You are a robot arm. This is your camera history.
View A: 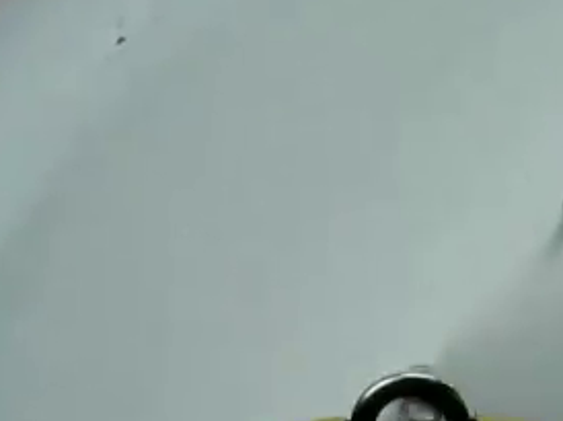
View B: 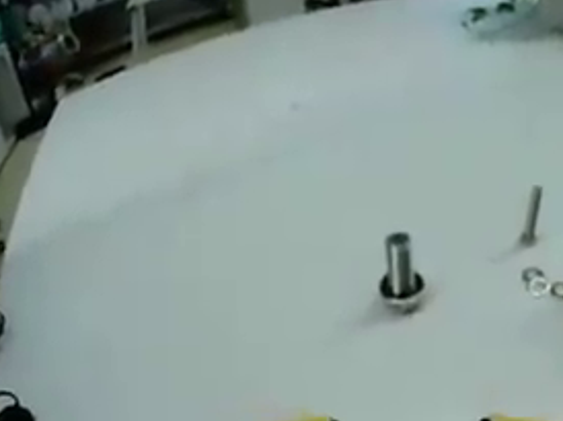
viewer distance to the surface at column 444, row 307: 323 mm
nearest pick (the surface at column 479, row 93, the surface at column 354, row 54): the surface at column 479, row 93
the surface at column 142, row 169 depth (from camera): 618 mm
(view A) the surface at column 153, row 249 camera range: 273 mm
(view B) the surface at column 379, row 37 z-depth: 882 mm
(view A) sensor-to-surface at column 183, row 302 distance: 250 mm
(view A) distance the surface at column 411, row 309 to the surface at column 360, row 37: 200 mm
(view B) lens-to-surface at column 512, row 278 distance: 326 mm
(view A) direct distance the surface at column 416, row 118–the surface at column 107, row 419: 269 mm
